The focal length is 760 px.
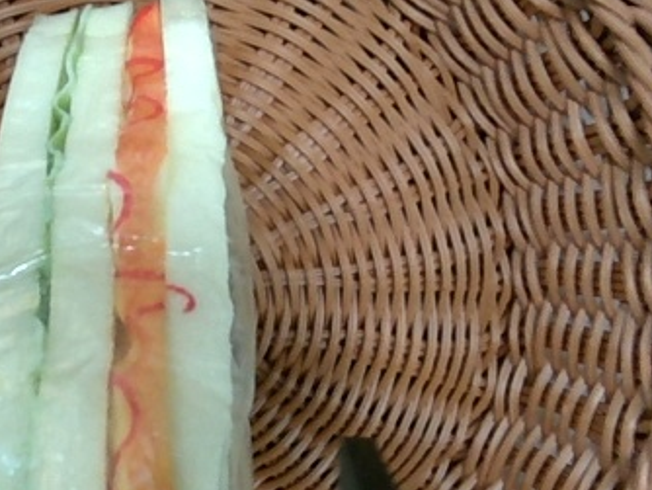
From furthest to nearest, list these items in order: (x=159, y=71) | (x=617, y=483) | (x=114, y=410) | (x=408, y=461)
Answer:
(x=408, y=461) > (x=617, y=483) > (x=159, y=71) > (x=114, y=410)

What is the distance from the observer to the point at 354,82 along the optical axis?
0.708 ft

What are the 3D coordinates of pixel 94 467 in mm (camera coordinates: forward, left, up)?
(120, 38, -36)

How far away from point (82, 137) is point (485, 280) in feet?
0.43

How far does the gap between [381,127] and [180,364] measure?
110mm

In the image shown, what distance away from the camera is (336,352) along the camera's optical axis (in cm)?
23.2

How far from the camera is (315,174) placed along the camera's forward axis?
0.725ft

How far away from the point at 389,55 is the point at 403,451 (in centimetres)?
12.0

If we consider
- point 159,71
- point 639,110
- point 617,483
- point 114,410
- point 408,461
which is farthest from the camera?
point 408,461

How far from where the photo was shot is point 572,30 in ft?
0.62

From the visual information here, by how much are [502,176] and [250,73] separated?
0.08 m

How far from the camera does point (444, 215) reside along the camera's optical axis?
0.23m

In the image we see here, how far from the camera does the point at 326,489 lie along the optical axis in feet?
0.80

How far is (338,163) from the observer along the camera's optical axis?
220mm

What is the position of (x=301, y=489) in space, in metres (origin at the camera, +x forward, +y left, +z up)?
(0.242, 0.008, -0.077)

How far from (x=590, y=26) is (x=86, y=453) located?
5.77 inches

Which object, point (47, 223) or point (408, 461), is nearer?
point (47, 223)

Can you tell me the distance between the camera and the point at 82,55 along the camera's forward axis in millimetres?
163

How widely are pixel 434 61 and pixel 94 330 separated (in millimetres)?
134

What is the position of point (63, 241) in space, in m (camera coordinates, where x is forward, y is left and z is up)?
(0.139, 0.050, 0.001)

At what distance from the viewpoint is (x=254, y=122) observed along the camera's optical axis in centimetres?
21.4

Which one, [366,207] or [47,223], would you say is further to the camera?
[366,207]
